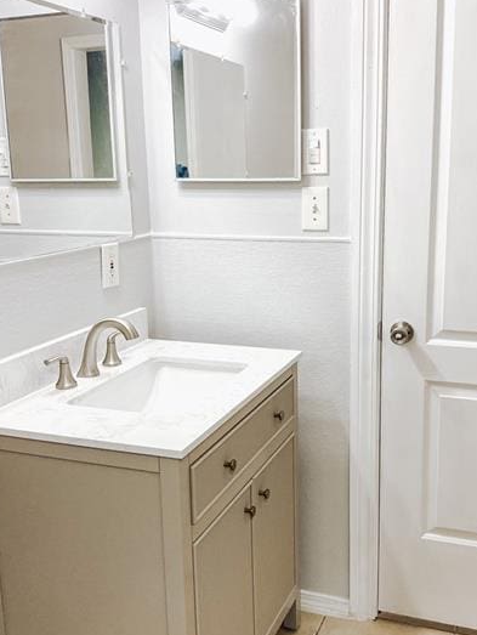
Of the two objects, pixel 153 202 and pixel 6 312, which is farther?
pixel 153 202

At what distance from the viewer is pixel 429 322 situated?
2006mm

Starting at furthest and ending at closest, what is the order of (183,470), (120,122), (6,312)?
(120,122) → (6,312) → (183,470)

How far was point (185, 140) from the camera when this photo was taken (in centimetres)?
215

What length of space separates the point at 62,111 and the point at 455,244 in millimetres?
1095

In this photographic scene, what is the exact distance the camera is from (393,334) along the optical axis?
2027mm

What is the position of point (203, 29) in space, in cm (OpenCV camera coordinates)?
(-10, -82, 206)

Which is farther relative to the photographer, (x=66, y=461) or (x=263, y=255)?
(x=263, y=255)

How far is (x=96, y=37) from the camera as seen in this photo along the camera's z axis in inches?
76.6

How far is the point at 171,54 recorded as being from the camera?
2112 mm

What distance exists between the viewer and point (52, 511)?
1.56m

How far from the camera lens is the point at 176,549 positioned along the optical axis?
4.74 feet

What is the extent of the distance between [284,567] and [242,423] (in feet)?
2.01

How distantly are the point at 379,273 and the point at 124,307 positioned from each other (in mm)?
757

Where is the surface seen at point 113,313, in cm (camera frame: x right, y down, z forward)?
(-36, -1, 209)

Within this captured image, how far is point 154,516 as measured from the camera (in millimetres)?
1454

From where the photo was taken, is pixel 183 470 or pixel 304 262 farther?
pixel 304 262

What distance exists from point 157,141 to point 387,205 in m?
0.74

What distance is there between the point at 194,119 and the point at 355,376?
90 centimetres

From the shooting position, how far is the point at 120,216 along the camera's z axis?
210 cm

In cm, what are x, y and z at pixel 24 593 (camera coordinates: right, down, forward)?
(-48, 62, 164)

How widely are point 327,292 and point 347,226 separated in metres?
0.20

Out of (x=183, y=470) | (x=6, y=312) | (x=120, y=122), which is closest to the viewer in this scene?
(x=183, y=470)
